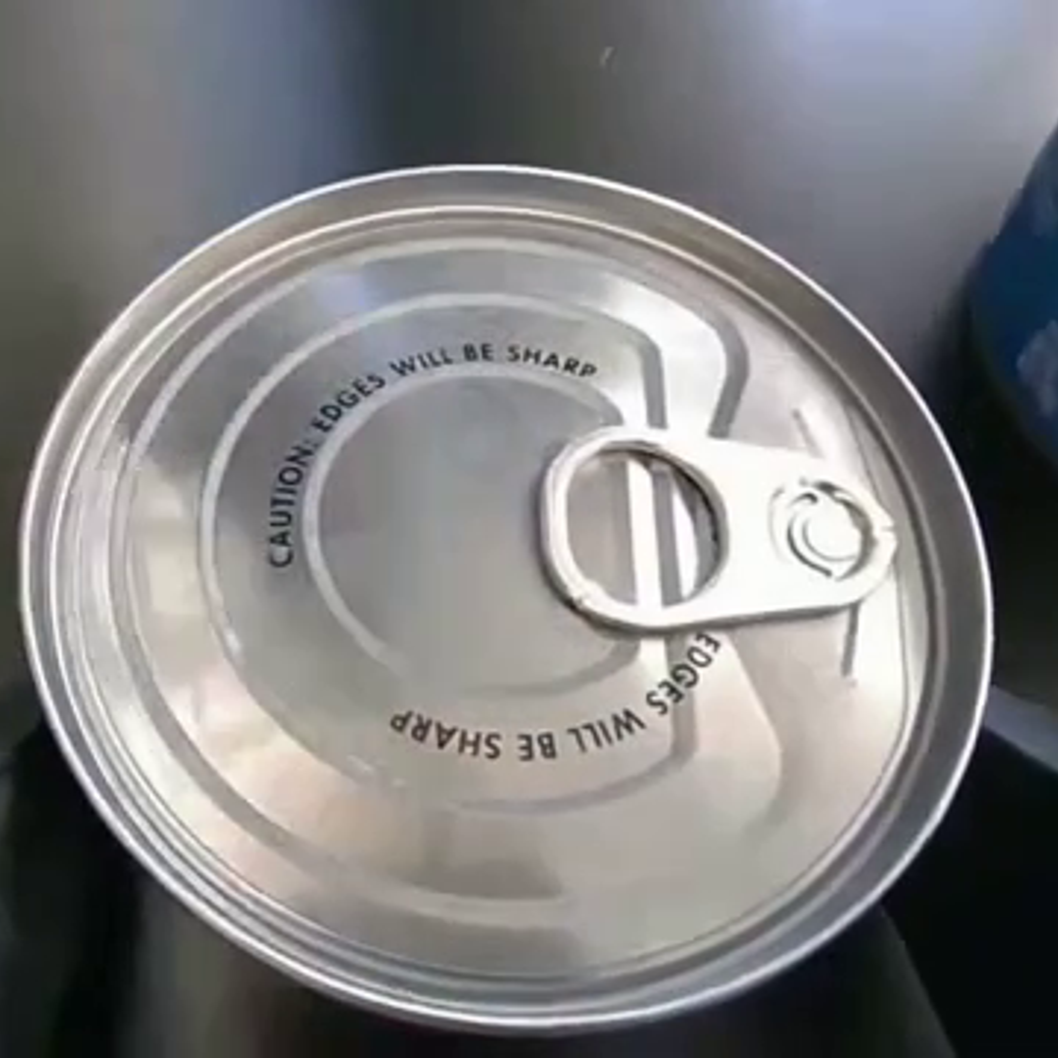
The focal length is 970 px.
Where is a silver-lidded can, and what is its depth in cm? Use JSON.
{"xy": [506, 603], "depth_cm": 8.2}
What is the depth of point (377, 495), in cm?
8.7
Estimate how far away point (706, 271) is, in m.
0.100
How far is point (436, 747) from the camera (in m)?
0.078
